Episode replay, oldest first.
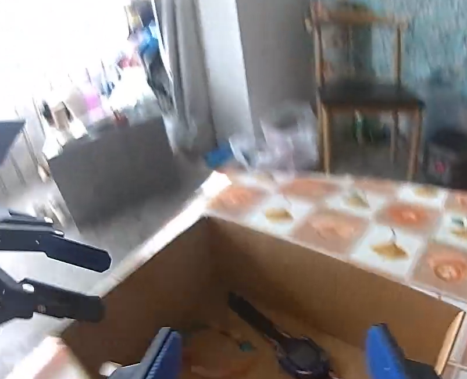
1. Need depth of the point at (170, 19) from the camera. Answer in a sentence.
The depth is 5.6ft.
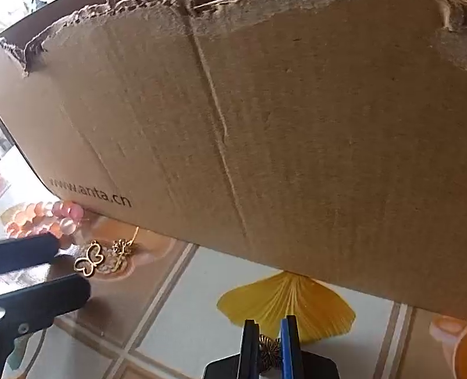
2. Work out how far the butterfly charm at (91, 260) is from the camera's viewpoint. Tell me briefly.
Depth: 0.6ft.
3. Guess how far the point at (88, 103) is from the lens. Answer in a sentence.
The depth is 0.4ft.
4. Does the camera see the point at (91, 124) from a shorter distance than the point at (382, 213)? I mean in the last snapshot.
No
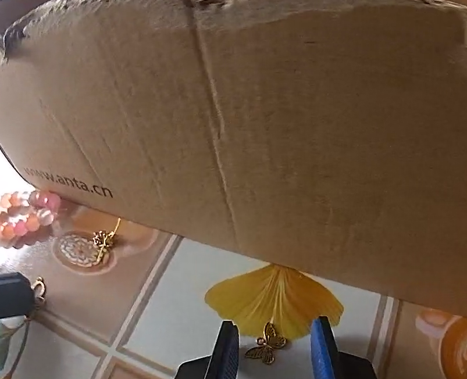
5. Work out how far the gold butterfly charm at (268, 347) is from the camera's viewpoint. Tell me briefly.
0.4ft or so.
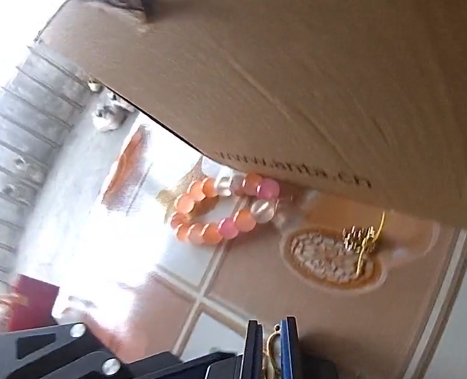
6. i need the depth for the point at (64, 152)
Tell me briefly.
Depth: 6.7ft.
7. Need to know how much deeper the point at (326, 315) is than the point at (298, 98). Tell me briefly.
Estimated 0.1ft.
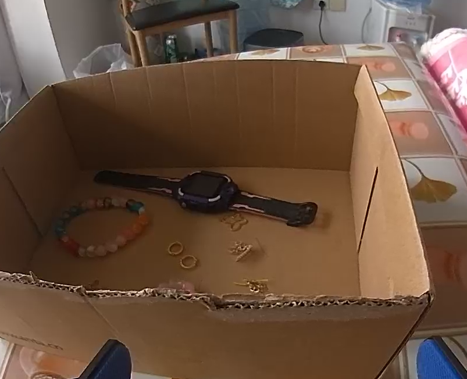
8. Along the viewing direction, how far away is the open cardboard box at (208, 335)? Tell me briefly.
Maybe 0.4ft.
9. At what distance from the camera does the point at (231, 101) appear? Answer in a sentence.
That's 0.9ft.
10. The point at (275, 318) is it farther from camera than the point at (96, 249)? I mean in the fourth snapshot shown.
No
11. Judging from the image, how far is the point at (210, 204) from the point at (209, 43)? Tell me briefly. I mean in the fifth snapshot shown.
Straight line: 4.7ft.
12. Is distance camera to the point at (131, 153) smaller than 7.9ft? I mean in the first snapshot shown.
Yes
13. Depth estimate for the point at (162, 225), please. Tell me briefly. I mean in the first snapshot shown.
Close to 4.7ft.
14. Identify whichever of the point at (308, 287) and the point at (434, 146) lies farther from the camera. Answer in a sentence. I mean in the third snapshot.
The point at (308, 287) sits farther back.
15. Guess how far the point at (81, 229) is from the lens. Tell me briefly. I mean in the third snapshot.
Somewhere near 0.6ft.
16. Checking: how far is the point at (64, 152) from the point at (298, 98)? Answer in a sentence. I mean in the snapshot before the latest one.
The distance is about 7.3ft.
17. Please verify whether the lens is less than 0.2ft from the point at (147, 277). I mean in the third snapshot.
No
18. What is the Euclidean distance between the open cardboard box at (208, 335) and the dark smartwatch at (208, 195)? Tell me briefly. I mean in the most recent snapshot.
~0.5ft
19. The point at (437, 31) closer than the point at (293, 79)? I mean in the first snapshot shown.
Yes
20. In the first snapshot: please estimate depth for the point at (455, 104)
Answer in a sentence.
It's roughly 4.8ft from the lens.
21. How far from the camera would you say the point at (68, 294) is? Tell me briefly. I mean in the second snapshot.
Close to 0.5ft.
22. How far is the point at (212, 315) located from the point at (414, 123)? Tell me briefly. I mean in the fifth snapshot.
Best guess: 1.0ft.
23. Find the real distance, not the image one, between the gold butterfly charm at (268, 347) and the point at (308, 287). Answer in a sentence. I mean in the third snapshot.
It comes to 0.1ft.
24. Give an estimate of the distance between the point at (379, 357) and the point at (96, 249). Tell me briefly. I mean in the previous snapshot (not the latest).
0.6ft or so.
